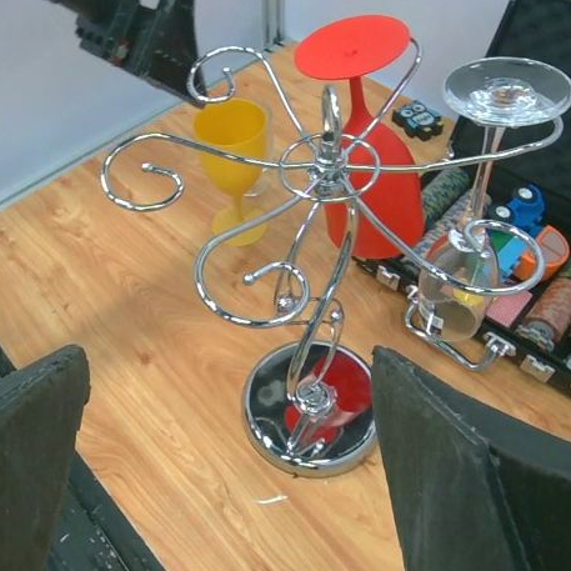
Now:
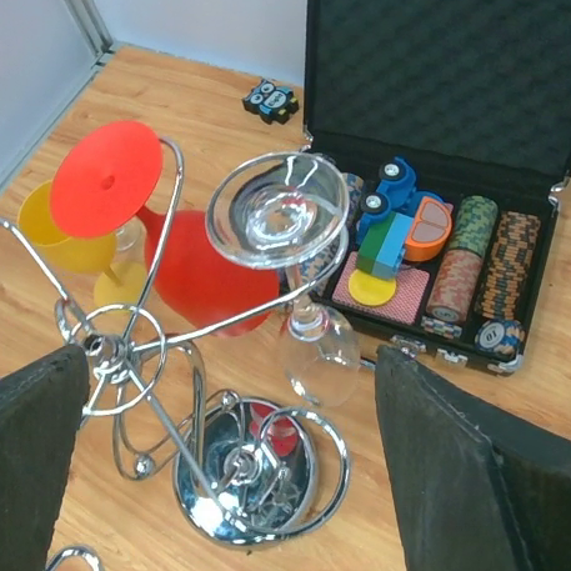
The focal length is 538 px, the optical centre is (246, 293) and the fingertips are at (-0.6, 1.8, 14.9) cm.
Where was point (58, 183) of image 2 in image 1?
[305, 44]
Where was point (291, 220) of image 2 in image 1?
[513, 101]
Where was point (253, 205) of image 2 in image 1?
[477, 87]
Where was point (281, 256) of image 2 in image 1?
[502, 117]
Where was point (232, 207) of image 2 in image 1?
[462, 84]
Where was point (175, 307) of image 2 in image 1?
[324, 225]
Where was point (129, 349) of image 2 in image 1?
[342, 166]
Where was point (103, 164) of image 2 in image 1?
[349, 40]
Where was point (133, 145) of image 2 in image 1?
[380, 30]
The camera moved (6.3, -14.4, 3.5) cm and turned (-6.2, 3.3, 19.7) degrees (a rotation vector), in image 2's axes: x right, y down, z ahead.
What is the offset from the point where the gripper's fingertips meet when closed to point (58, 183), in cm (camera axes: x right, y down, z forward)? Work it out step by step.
Same point in image 1: (305, 44)
Lens distortion: small
Corrected for the turn = (305, 44) rotated by (6.2, -3.3, -19.7) degrees = (174, -30)
Disparity in y = -30 - 183 = -213 px
Pixels from centre = -30 - 293 = -323 px
Depth = (focal length * move down - pixels from centre * move ahead) / disparity = (538 * (-14.4) - (-323) * 3.5) / (-213) = (-7747.2 - (-1130.5)) / (-213) = -6616.7 / (-213) = 31.1 cm
Right of the camera = (x - centre x) * depth / focal length = (58 - 246) * 31.1 / 538 = -10.9 cm
Down from the camera = (y - centre y) * depth / focal length = (183 - 293) * 31.1 / 538 = -6.4 cm
Offset = (right, down, depth) - fingertips = (-10.9, -6.4, 31.1) - (-0.6, 1.8, 14.9) = (-10.3, -8.2, 16.2) cm
Would the fingertips close on that exact spot? no
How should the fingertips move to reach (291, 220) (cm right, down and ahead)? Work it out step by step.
Same point in image 1: (513, 101)
Lens distortion: small
Corrected for the turn = (513, 101) rotated by (6.2, -3.3, -19.7) degrees = (397, -39)
Disparity in y = -39 - 220 = -259 px
Pixels from centre = -39 - 293 = -332 px
Depth = (focal length * move down - pixels from centre * move ahead) / disparity = (538 * (-14.4) - (-332) * 3.5) / (-259) = (-7747.2 - (-1162)) / (-259) = -6585.2 / (-259) = 25.4 cm
Right of the camera = (x - centre x) * depth / focal length = (291 - 246) * 25.4 / 538 = 2.1 cm
Down from the camera = (y - centre y) * depth / focal length = (220 - 293) * 25.4 / 538 = -3.4 cm
Offset = (right, down, depth) - fingertips = (2.1, -3.4, 25.4) - (-0.6, 1.8, 14.9) = (2.7, -5.2, 10.5) cm
Would the fingertips close on that exact spot? no
